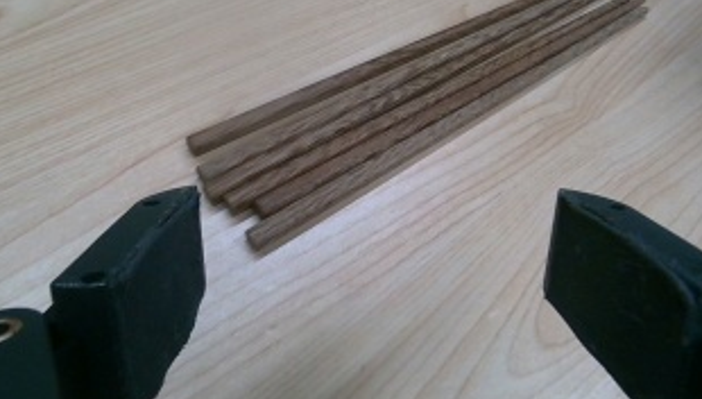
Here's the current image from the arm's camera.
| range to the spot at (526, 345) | 15.4 cm. |
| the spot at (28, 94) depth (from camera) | 16.7 cm. |
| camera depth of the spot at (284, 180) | 16.2 cm. |
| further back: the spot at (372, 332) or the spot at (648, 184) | The spot at (648, 184). |
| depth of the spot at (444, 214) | 17.4 cm. |
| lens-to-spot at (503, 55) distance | 22.1 cm. |
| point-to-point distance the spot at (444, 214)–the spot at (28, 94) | 15.4 cm. |
